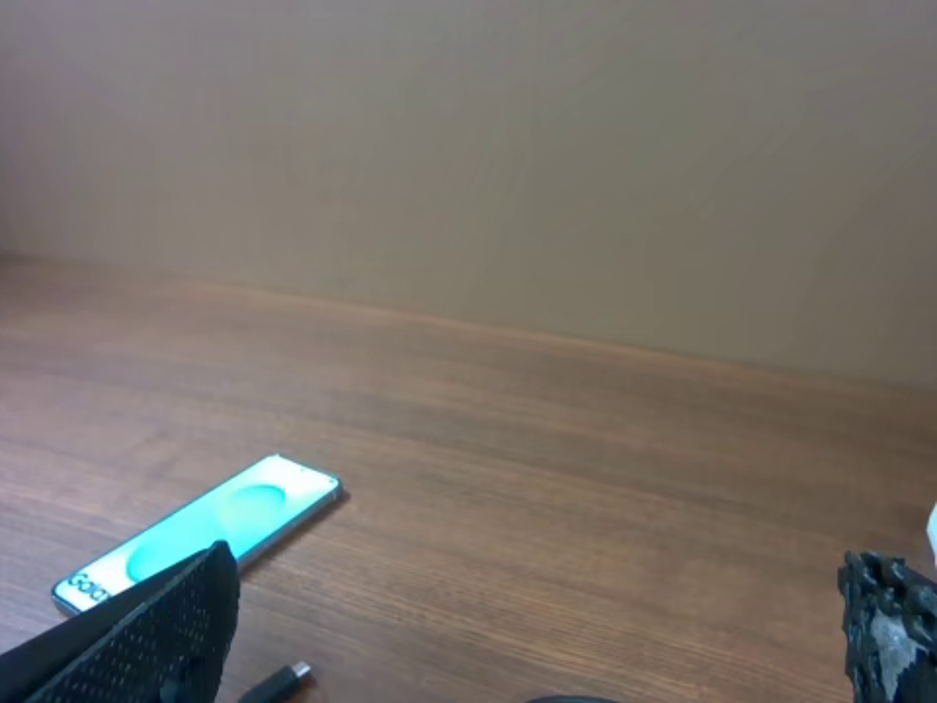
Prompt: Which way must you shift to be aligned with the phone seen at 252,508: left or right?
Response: It's left for the phone seen at 252,508.

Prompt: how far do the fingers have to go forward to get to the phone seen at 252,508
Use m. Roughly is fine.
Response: About 0.24 metres along the axis.

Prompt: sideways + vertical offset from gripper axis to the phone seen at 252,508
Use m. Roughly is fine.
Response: Move 0.18 metres left and 0.18 metres down.

